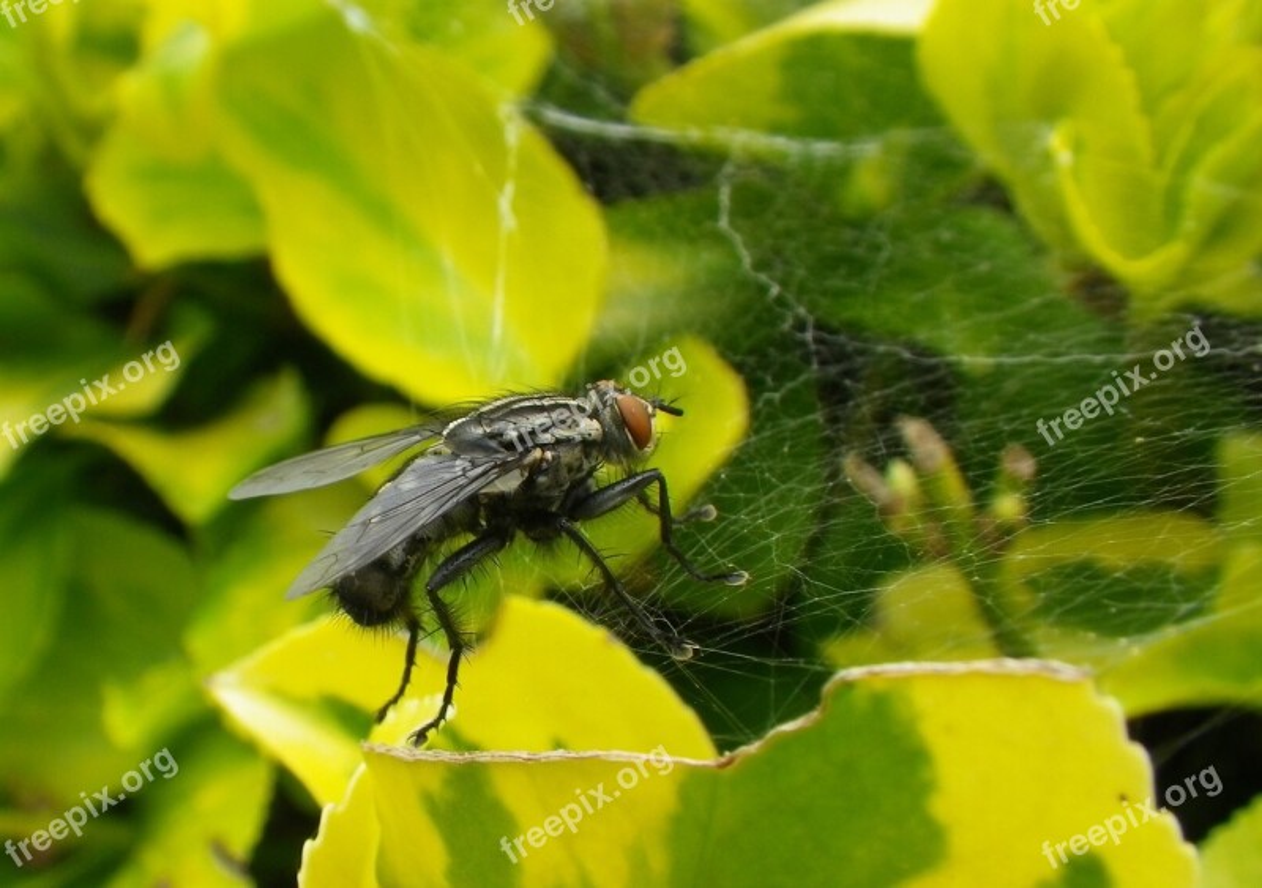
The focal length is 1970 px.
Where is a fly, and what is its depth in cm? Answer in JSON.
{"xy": [480, 503], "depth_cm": 5.7}
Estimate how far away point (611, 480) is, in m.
0.058
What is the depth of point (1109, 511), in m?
0.052
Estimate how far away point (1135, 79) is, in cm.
5.8
